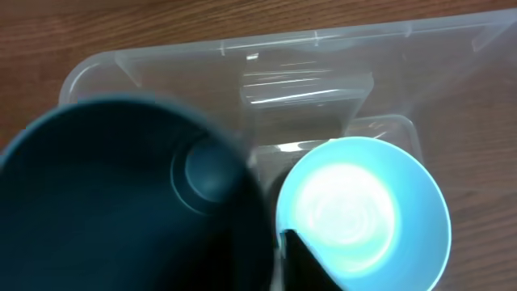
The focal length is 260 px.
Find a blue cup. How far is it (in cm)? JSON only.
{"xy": [361, 205], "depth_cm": 21.2}
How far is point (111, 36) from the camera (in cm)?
30.0
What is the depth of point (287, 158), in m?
0.261
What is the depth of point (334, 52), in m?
0.148
